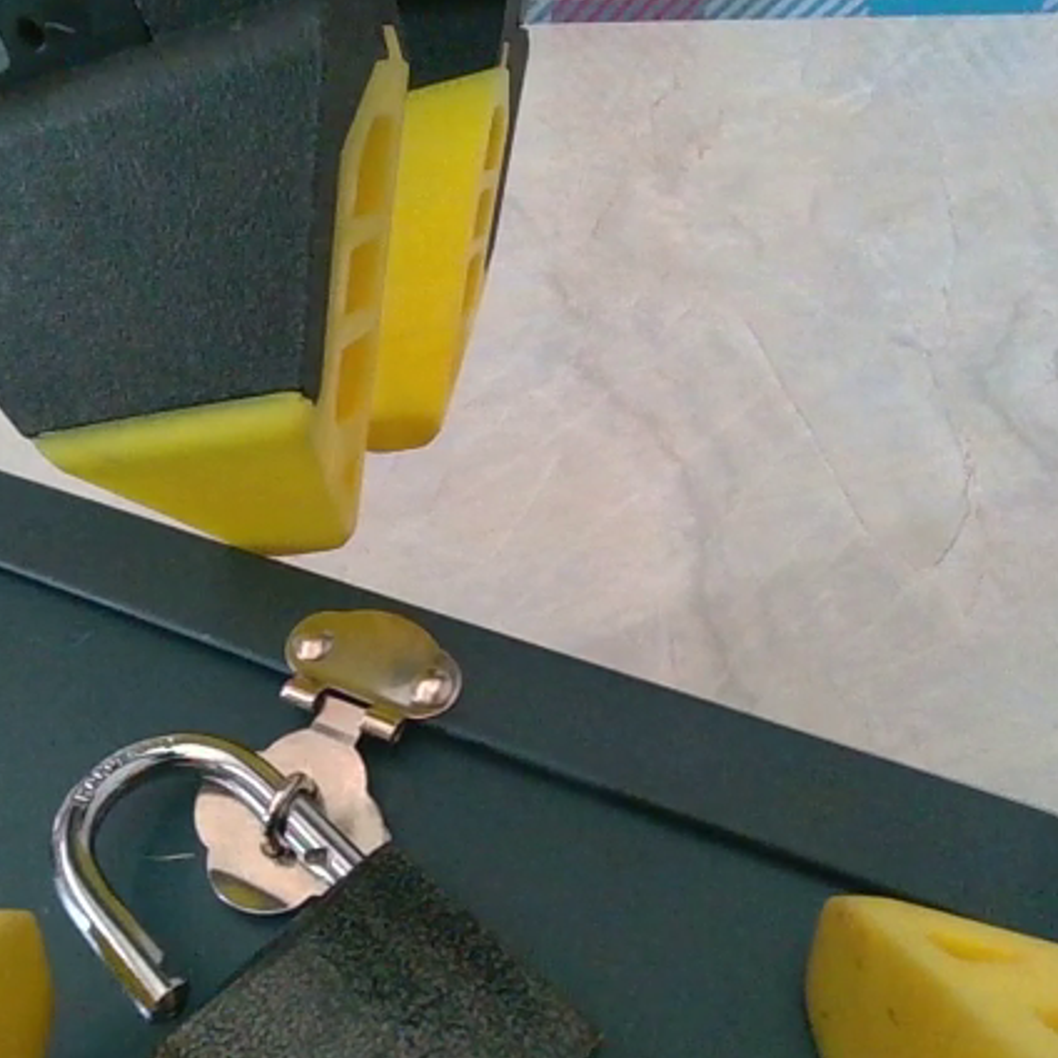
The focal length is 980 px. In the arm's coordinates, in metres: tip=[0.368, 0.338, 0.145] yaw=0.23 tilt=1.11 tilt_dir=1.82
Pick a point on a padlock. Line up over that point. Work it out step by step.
Padlock: pixel (375, 1051)
Going straight down, the gripper lands at: (428, 962)
Error right in the picture ≈ -0.005 m
Error up in the picture ≈ -0.008 m
Picture right, in the arm's axes = (cos(yaw), sin(yaw)) = (cos(0.23), sin(0.23)) = (0.974, 0.228)
Picture up, in the arm's axes = (-sin(yaw), cos(yaw)) = (-0.228, 0.974)
Move = error right · picture right + error up · picture up = -0.005 · (0.974, 0.228) + (-0.008) · (-0.228, 0.974) = (-0.003, -0.009) m
Goal = tip + move = (0.368, 0.338) + (-0.003, -0.009) = (0.365, 0.329) m
Length of the move = √((-0.003)² + (-0.009)²) = 0.009 m
Lined up before the move (within 0.02 m)? 0.009 < 0.02, so yes
